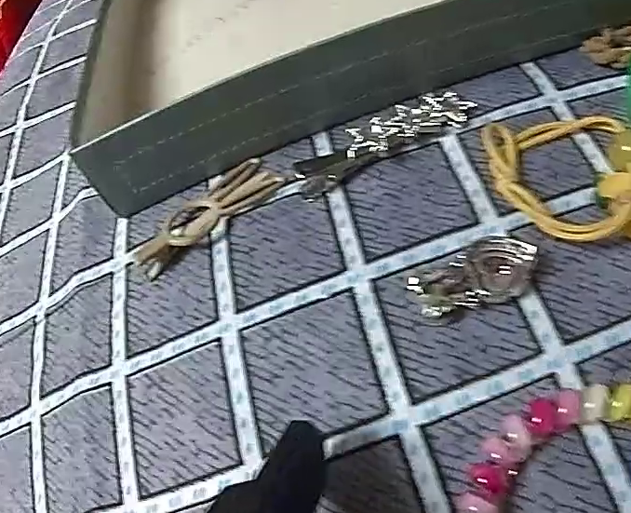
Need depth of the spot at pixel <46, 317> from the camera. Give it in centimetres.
19.5 cm

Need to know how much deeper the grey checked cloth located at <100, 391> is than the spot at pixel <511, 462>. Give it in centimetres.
5.4 cm

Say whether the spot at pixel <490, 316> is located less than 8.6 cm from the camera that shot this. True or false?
False

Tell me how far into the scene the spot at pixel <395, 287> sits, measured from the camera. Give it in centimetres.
15.3 cm

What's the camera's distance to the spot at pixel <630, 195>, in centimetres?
13.6 cm

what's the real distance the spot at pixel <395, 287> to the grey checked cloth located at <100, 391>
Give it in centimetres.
9.6 cm

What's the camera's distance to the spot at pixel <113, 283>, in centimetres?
19.1 cm

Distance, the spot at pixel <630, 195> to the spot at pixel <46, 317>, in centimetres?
19.6 cm

